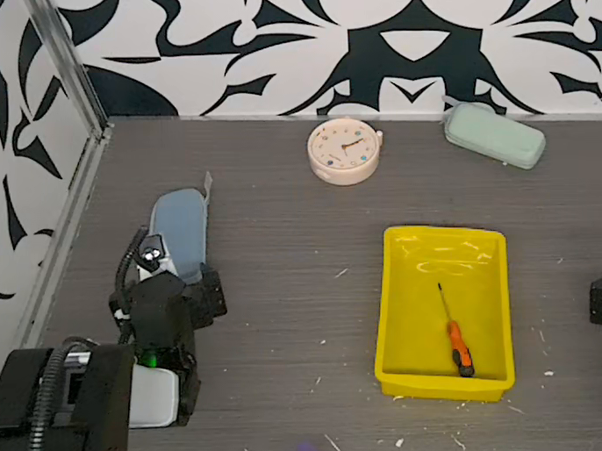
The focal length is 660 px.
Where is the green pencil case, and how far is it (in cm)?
(518, 143), 116.7 cm
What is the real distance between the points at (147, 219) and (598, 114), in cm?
83.9
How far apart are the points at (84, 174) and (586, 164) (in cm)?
91.9
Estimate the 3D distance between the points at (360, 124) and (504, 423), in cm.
56.1
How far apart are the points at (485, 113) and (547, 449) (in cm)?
60.5
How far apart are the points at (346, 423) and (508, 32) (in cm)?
69.0
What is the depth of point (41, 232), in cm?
110.1
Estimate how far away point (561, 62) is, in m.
1.189
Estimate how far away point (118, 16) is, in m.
1.109
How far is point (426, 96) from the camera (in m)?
1.247
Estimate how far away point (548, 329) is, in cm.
96.2
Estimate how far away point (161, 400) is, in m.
0.668
